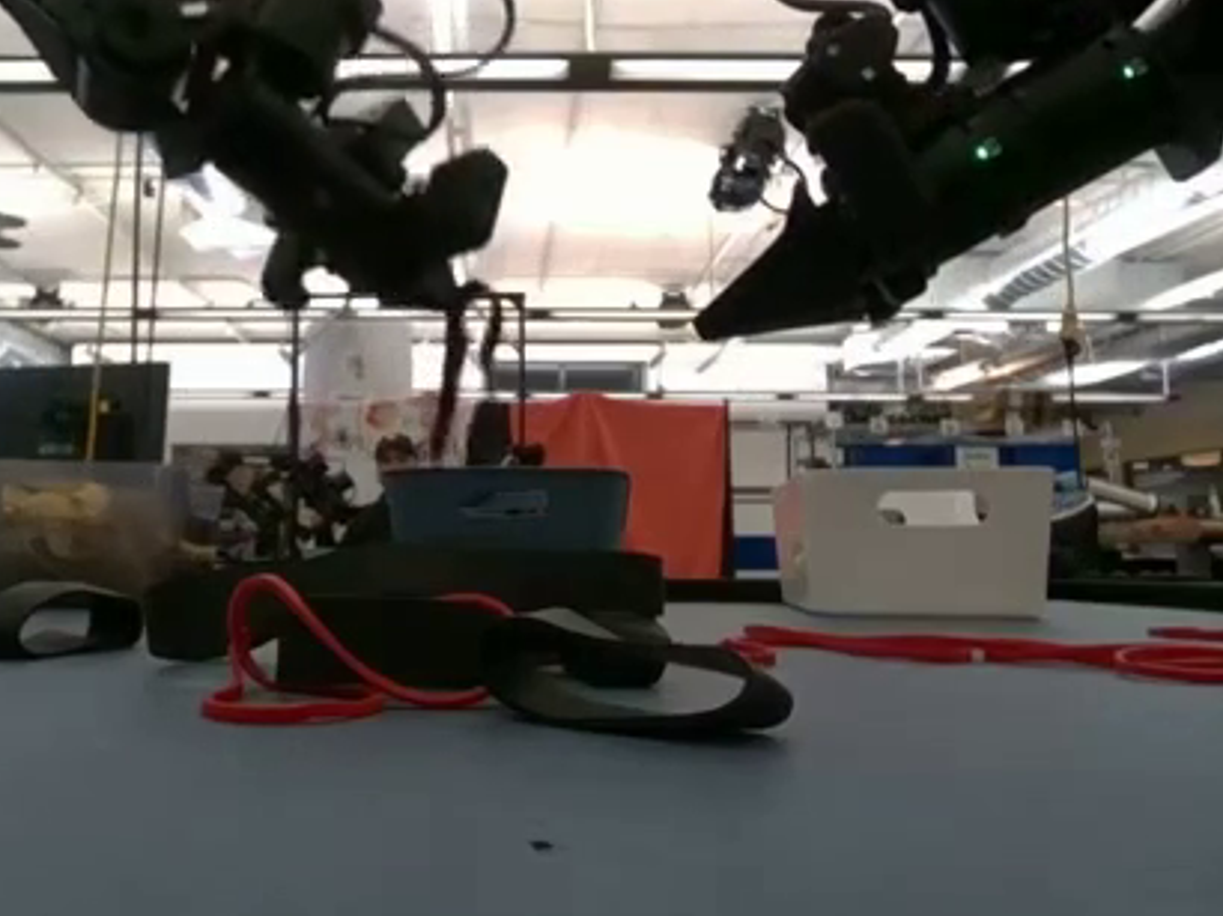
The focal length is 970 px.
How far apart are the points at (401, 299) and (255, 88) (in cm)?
15.9
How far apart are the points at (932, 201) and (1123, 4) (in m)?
0.156
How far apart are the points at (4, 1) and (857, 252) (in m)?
0.434
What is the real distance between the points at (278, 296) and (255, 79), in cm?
15.2
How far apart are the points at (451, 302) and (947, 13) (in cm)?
31.5
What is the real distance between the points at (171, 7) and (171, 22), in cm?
0.8
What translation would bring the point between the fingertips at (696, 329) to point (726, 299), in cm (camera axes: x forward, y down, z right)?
-1.5, -1.2, 1.0
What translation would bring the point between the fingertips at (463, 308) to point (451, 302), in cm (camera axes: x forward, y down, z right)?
-2.4, 0.0, -0.7
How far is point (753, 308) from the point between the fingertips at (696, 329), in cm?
3.1
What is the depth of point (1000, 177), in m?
0.397
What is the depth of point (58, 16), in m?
0.469
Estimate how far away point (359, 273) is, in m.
0.600
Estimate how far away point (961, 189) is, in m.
0.400
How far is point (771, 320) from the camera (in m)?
0.437
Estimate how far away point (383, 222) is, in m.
0.564
